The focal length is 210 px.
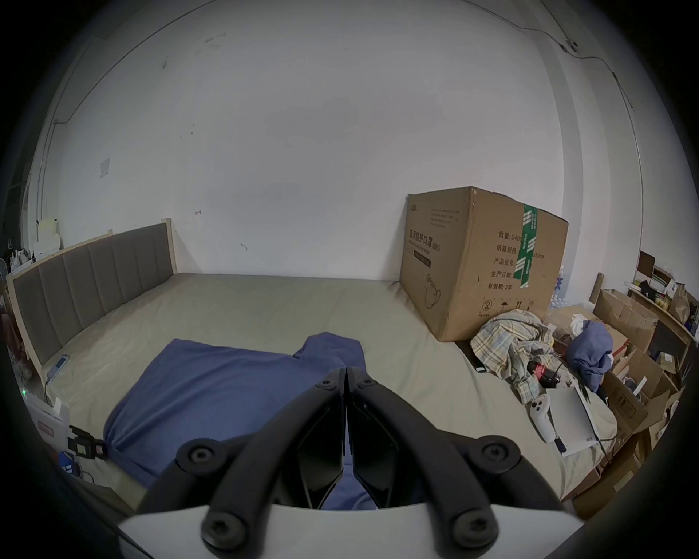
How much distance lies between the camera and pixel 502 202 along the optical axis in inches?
18.48

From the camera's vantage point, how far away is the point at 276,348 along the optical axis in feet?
1.81

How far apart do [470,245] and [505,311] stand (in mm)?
302

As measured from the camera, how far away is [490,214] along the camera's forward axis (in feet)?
1.58

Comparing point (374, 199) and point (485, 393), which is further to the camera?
point (374, 199)

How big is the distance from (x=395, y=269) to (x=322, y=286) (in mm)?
443

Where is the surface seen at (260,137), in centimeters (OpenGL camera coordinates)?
(-49.1, 78.7, -89.6)

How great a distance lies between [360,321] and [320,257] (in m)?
0.53

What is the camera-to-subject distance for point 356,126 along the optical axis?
2.956 ft

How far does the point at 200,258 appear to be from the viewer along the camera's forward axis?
1.11 metres

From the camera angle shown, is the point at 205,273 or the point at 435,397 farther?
the point at 205,273

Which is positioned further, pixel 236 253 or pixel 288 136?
pixel 236 253

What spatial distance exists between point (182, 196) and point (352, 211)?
1102 millimetres

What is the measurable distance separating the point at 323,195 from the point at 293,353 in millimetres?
813

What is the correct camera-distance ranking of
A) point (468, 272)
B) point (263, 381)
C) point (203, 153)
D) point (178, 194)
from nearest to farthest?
point (263, 381) → point (468, 272) → point (203, 153) → point (178, 194)

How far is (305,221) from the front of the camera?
1.07m

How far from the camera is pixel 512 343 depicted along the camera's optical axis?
45.9 centimetres

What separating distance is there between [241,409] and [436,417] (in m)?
0.41

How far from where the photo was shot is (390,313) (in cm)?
79.1

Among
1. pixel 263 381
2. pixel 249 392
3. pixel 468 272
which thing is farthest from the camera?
pixel 468 272

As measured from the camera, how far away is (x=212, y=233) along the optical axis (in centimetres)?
106.1

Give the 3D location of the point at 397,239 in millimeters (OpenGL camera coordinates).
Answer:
(267, 226, -1123)

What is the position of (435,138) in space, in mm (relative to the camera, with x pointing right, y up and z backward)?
(482, 796, -919)
